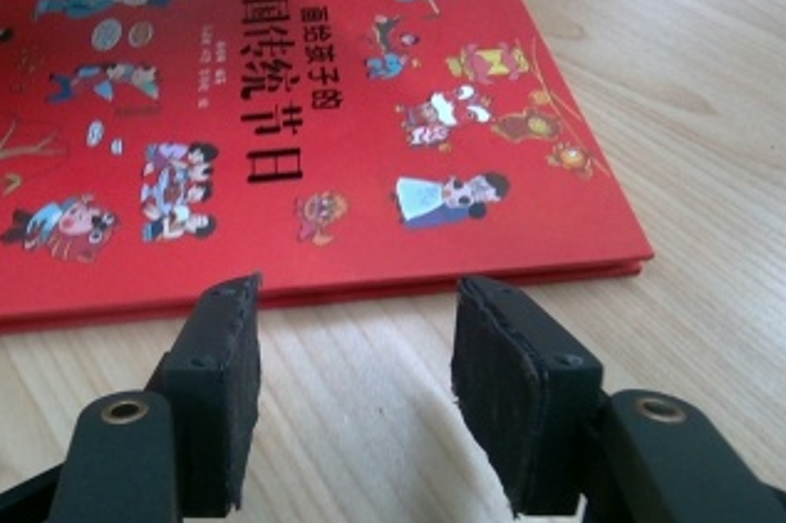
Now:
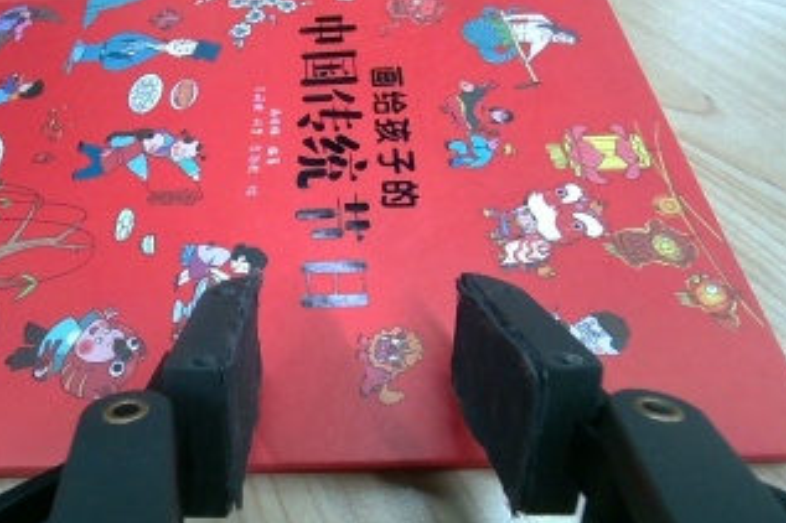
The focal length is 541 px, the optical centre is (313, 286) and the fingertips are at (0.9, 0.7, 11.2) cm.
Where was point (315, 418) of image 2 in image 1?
[261, 259]
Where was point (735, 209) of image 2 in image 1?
[597, 106]
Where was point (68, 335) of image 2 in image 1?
[51, 216]
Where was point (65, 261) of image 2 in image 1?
[45, 163]
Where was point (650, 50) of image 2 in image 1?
out of view
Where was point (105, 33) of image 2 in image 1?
out of view
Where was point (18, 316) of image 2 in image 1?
[7, 205]
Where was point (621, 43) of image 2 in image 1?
out of view
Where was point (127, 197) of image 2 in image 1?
[96, 113]
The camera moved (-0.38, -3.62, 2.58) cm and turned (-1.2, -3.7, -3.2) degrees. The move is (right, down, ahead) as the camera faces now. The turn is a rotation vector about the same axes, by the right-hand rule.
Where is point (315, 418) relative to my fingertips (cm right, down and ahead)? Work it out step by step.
Same point in image 1: (261, 259)
Lens distortion: small
With the camera's turn undone = (261, 259) rotated by (1.2, 3.7, 3.2) degrees = (298, 246)
Disparity in y = 246 - 418 = -172 px
Pixels from centre = 246 - 286 = -40 px
Depth = (focal length × move down - pixels from centre × move ahead) / disparity = (541 × (-3.62) - (-40) × 2.58) / (-172) = (-1958.42 - (-103.2)) / (-172) = -1855.22 / (-172) = 10.8 cm
Right of the camera = (x - centre x) × depth / focal length = (315 - 313) × 10.8 / 541 = 0.0 cm
Down from the camera = (y - centre y) × depth / focal length = (418 - 286) × 10.8 / 541 = 2.6 cm
From the fingertips = (right, down, depth) - fingertips = (0.0, 2.6, 10.8) - (0.9, 0.7, 11.2) = (-0.9, 1.9, -0.4) cm
If I closed now, would that point be between the fingertips? maybe
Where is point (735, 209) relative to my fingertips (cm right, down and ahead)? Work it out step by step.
Same point in image 1: (597, 106)
Lens distortion: small
With the camera's turn undone = (597, 106) rotated by (1.2, 3.7, 3.2) degrees = (656, 104)
Disparity in y = 104 - 209 = -105 px
Pixels from centre = 104 - 286 = -182 px
Depth = (focal length × move down - pixels from centre × move ahead) / disparity = (541 × (-3.62) - (-182) × 2.58) / (-105) = (-1958.42 - (-469.56)) / (-105) = -1488.86 / (-105) = 14.2 cm
Right of the camera = (x - centre x) × depth / focal length = (735 - 313) × 14.2 / 541 = 11.1 cm
Down from the camera = (y - centre y) × depth / focal length = (209 - 286) × 14.2 / 541 = -2.0 cm
From the fingertips = (right, down, depth) - fingertips = (11.1, -2.0, 14.2) - (0.9, 0.7, 11.2) = (10.2, -2.7, 3.0) cm
If I closed now, would that point be between the fingertips? no
